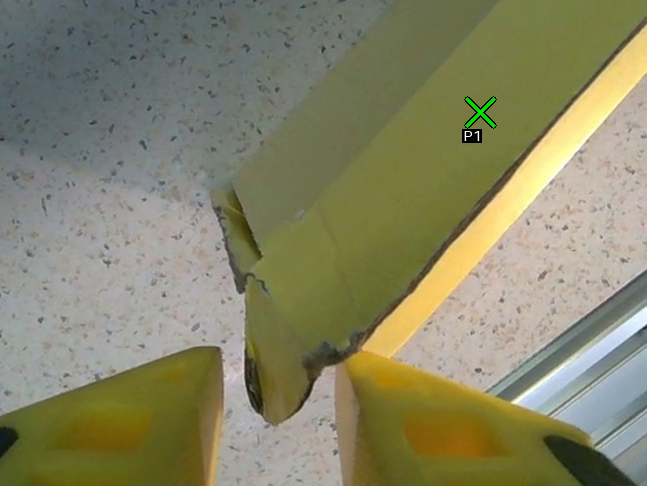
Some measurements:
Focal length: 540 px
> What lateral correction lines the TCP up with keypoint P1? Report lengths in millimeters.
About 32 millimeters to the right, I think.
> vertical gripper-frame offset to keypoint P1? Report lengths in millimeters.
43 millimeters up relative to the gripper axis.
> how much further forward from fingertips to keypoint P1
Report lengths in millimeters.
Roughly 15 millimeters ahead of the tips.
